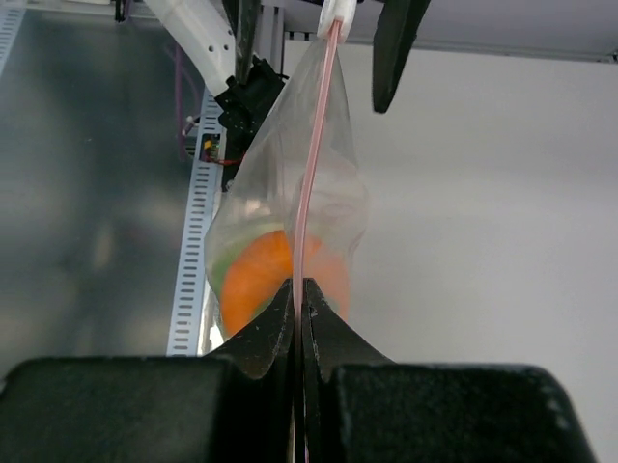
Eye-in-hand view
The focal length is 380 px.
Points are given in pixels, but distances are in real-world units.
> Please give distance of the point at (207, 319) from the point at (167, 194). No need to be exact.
Approximately 0.20m.
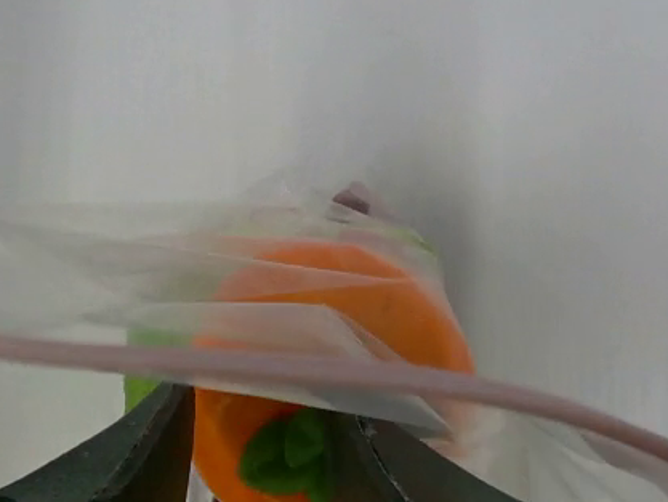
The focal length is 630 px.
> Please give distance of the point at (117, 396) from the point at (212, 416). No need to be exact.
Approximately 0.30m.
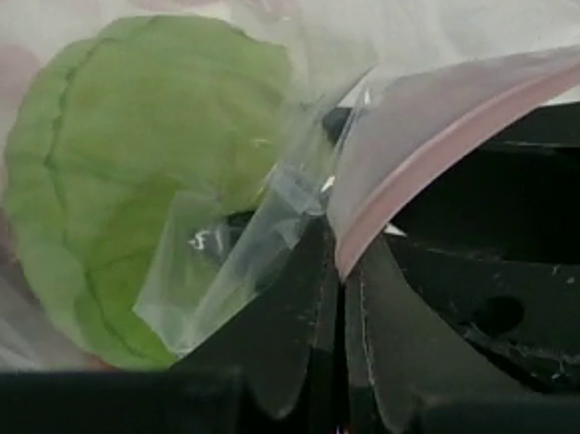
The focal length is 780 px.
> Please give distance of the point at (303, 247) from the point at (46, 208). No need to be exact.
Approximately 0.07m.
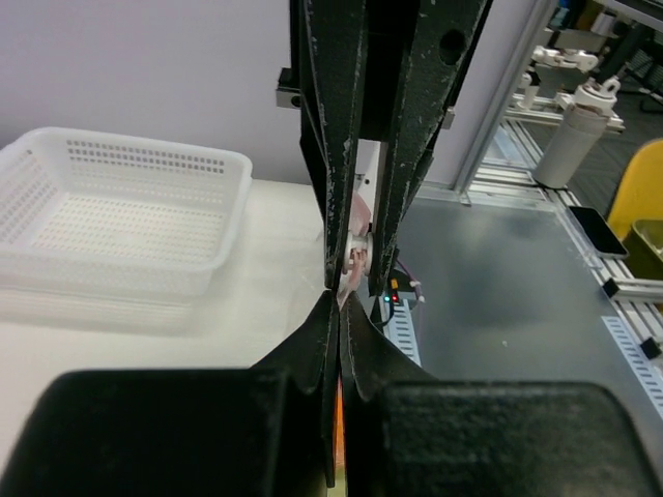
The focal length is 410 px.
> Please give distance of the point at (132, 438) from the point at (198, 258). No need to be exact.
Approximately 0.63m.
